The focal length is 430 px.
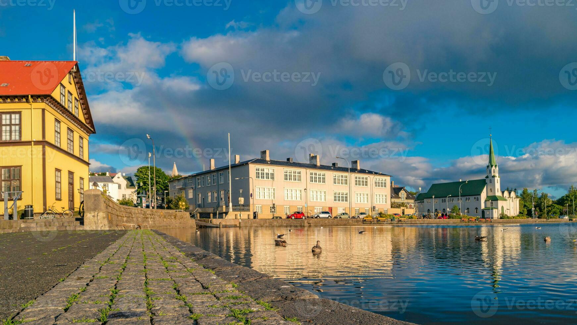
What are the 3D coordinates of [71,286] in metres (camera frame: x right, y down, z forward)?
(-3.53, 2.01, 6.93)

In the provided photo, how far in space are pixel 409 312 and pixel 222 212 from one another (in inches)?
2667

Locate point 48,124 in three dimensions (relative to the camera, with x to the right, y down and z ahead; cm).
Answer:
(-1885, -298, 3347)

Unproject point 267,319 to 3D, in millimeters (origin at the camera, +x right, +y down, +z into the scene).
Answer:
(-256, 1886, 5113)

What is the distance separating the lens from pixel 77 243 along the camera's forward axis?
53.8 ft

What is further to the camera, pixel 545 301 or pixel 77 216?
pixel 77 216

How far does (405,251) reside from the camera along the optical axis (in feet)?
71.8

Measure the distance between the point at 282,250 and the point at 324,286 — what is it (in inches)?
460

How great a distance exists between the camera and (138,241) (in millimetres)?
18500

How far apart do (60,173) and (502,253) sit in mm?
33564

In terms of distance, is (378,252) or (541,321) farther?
(378,252)

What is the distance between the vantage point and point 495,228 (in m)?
62.1

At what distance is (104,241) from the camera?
709 inches

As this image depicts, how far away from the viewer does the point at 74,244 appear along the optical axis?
1584 cm

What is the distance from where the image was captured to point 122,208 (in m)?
37.8

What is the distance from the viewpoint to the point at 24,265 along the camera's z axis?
9.63 meters

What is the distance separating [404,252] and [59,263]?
15.8 meters

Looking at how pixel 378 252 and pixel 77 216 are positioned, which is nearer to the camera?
pixel 378 252

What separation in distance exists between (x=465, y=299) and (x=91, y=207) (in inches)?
1063

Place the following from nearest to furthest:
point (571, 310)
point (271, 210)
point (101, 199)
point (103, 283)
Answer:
point (103, 283) → point (571, 310) → point (101, 199) → point (271, 210)

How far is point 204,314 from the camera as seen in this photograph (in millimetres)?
5289

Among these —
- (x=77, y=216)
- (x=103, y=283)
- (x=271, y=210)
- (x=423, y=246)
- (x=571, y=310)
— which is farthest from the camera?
(x=271, y=210)

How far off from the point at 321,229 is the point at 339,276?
42.7 meters
